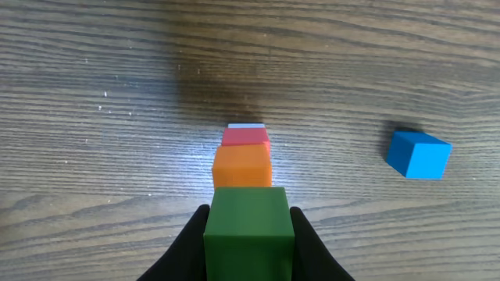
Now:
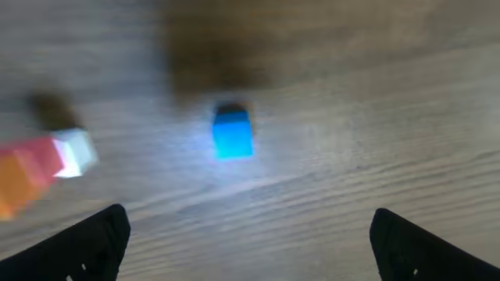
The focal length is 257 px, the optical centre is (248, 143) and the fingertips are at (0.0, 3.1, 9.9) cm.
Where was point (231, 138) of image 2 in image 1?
[429, 158]
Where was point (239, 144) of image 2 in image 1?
[433, 166]
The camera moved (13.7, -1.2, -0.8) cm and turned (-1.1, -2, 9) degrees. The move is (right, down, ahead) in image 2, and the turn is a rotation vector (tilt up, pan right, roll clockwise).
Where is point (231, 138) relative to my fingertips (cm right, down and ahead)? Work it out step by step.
Same point in image 1: (429, 158)
Lens distortion: small
With the camera's turn undone = (429, 158) rotated by (1.1, 2, -9) degrees = (442, 123)
Disparity in x = 442 - 231 = 211 px
Pixels from centre = 442 - 248 = 194 px
Depth = (focal length * move right - pixels from centre * move ahead) / disparity = (257 * 13.7 - 194 * (-0.8)) / 211 = (3520.9 - (-155.2)) / 211 = 3676.1 / 211 = 17.4 cm
Right of the camera = (x - centre x) * depth / focal length = (231 - 248) * 17.4 / 257 = -1.2 cm
Down from the camera = (y - centre y) * depth / focal length = (138 - 143) * 17.4 / 257 = -0.3 cm
From the fingertips = (right, down, depth) - fingertips = (-1.2, -0.3, 17.4) - (0.0, 3.1, 9.9) = (-1.2, -3.4, 7.5) cm
Between the fingers? no
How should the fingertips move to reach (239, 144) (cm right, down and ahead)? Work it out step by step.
Same point in image 1: (433, 166)
Lens distortion: small
With the camera's turn undone = (433, 166) rotated by (1.1, 2, -9) degrees = (448, 131)
Disparity in x = 448 - 239 = 209 px
Pixels from centre = 448 - 248 = 200 px
Depth = (focal length * move right - pixels from centre * move ahead) / disparity = (257 * 13.7 - 200 * (-0.8)) / 209 = (3520.9 - (-160)) / 209 = 3680.9 / 209 = 17.6 cm
Right of the camera = (x - centre x) * depth / focal length = (239 - 248) * 17.6 / 257 = -0.6 cm
Down from the camera = (y - centre y) * depth / focal length = (144 - 143) * 17.6 / 257 = 0.1 cm
From the fingertips = (right, down, depth) - fingertips = (-0.6, 0.1, 17.6) - (0.0, 3.1, 9.9) = (-0.6, -3.0, 7.7) cm
Between the fingers? no
